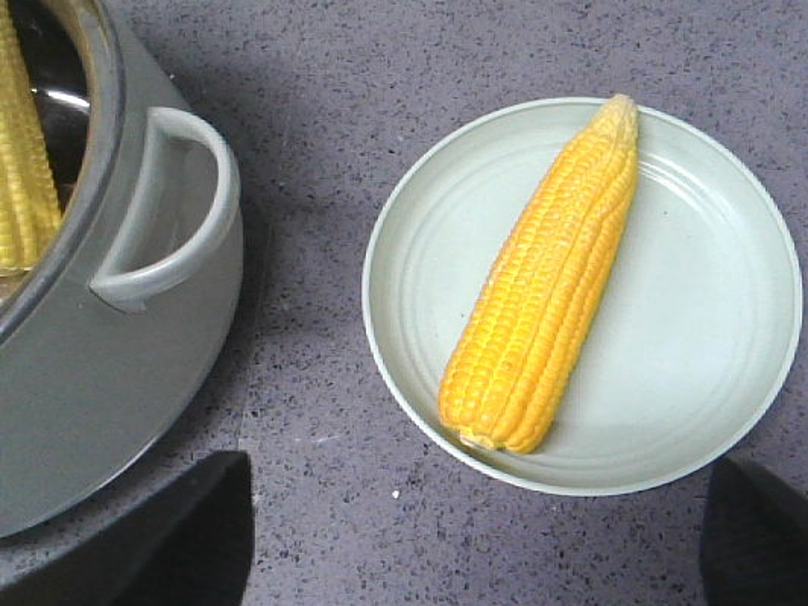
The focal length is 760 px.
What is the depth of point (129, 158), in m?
0.25
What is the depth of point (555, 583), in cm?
32.3
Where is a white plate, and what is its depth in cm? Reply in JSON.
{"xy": [687, 356], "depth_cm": 34.7}
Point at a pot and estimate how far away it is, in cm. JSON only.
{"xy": [116, 325], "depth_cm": 26.6}
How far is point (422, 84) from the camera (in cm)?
42.5
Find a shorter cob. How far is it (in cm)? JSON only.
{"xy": [28, 193], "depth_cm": 29.8}
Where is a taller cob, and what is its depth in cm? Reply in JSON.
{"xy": [511, 363], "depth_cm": 30.3}
